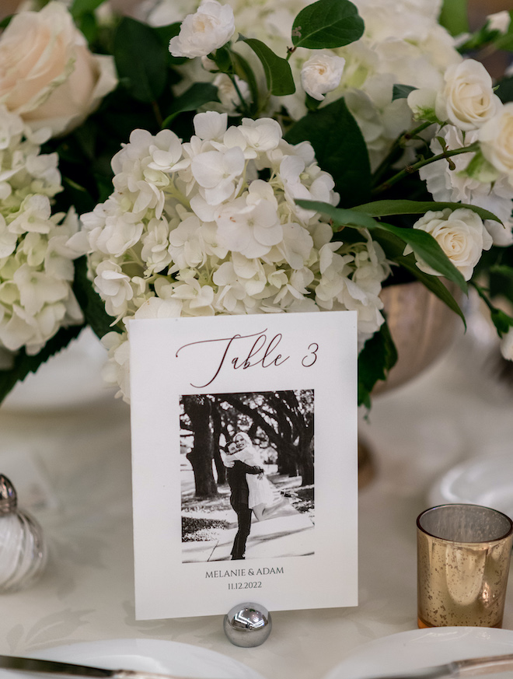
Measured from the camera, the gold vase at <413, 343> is 73.0 centimetres away.
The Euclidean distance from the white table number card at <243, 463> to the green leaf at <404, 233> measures 16.5 centimetres.
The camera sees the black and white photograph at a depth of 56.1 centimetres.
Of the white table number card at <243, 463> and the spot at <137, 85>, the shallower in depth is the white table number card at <243, 463>.
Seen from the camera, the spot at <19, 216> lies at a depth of 60.3 centimetres.
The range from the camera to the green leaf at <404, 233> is 50.7 centimetres.
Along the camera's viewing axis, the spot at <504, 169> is 49.0 centimetres out.
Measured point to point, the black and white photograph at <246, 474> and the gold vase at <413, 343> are 22.5 centimetres apart.
